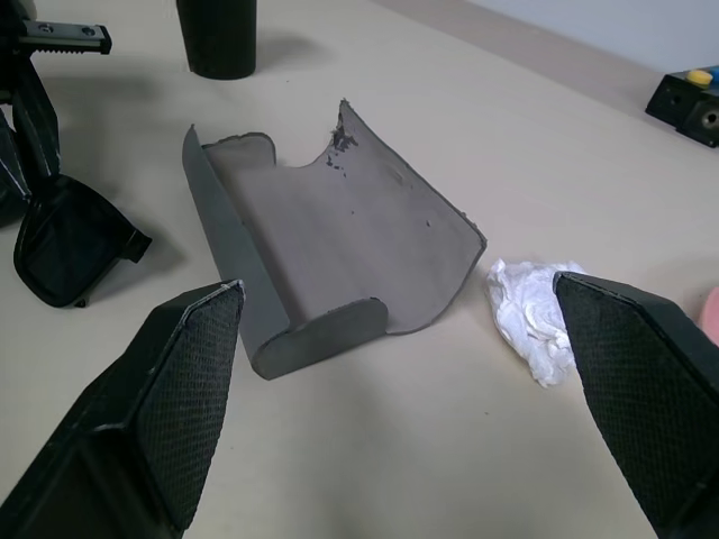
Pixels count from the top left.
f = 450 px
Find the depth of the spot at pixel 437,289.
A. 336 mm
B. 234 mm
B
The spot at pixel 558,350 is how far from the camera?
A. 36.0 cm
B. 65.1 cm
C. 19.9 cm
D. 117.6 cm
C
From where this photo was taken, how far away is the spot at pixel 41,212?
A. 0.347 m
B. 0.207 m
B
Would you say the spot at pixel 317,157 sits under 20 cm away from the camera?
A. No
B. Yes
A
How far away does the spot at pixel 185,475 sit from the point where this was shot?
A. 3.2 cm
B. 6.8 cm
B
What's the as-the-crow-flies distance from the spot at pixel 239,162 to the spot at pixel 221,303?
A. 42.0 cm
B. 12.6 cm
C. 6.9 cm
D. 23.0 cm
D
